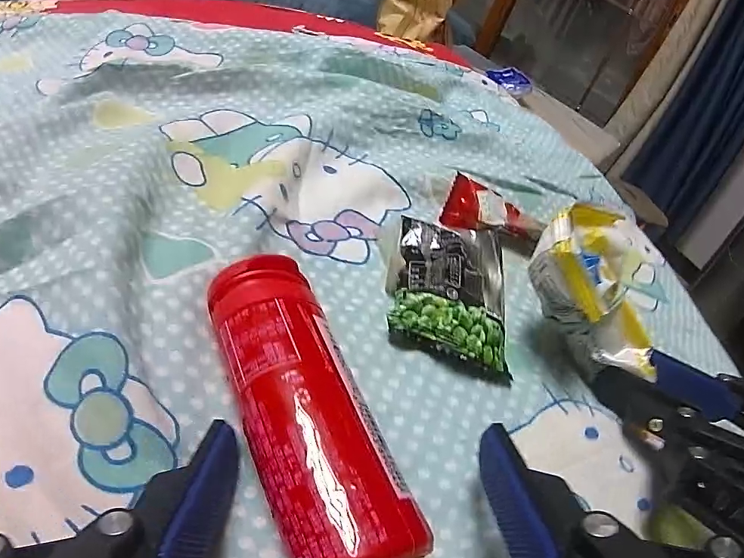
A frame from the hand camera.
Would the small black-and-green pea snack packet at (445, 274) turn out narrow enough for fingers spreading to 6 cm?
Yes

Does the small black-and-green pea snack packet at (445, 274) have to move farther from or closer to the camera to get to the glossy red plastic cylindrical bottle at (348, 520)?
closer

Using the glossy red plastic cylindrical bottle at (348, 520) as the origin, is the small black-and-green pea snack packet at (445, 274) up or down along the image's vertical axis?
up

